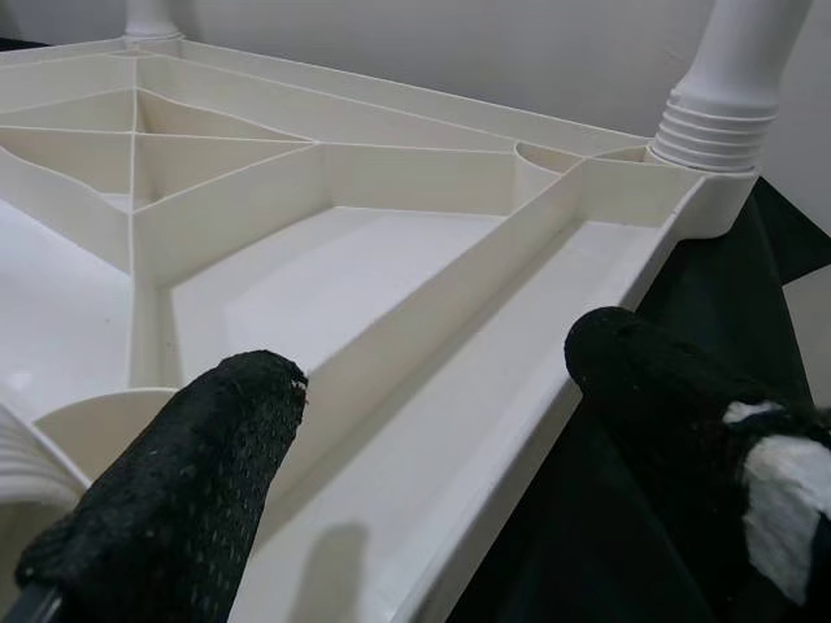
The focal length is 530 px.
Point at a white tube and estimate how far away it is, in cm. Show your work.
Pixel: (719, 110)
Opposite edges: (692, 63), (777, 94)
Span in pixels = sqrt((777 - 692)^2 + (94 - 63)^2) = 90 px
Physical span ≈ 4.3 cm
Distance = focal length * physical span / span in pixels = 530 * 4.3 / 90 = 25.3 cm
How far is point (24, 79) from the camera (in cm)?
37.9
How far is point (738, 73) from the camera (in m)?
0.231
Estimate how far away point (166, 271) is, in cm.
21.3
